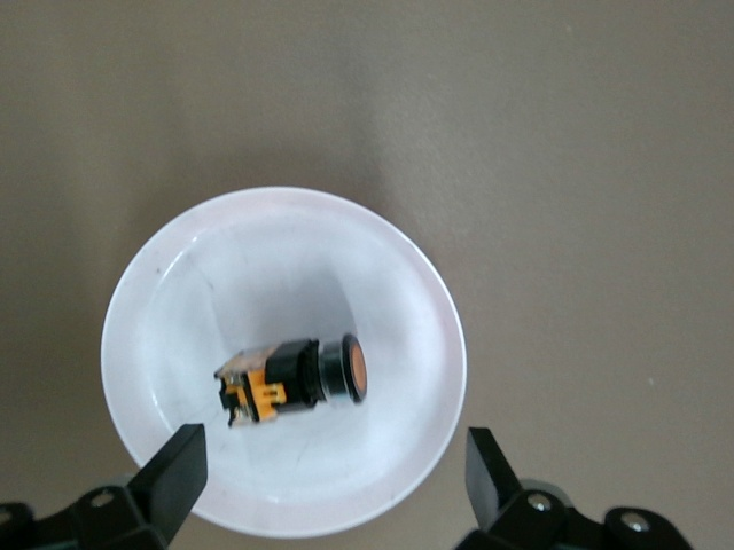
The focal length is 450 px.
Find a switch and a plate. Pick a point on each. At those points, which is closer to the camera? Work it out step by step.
Switch: pixel (293, 378), depth ≈ 20.6 cm
Plate: pixel (276, 229), depth ≈ 23.0 cm
Compare the depths: 20.6 < 23.0
Answer: switch
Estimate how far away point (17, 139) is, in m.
0.229
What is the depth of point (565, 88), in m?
0.226
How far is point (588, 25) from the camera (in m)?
0.221
